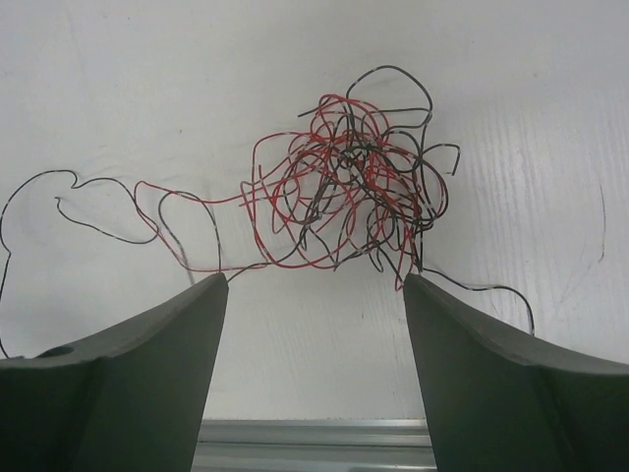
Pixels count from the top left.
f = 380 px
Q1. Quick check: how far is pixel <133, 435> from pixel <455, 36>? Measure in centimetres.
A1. It comes to 28.9 cm.

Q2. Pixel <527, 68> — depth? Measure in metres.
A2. Estimated at 0.254 m.

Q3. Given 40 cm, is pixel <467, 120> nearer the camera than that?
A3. yep

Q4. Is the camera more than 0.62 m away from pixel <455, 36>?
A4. nope

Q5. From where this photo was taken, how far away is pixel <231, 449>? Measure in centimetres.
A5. Pixel <231, 449> sits about 36.3 cm away.

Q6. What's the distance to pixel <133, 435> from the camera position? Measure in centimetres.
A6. The depth is 7.6 cm.

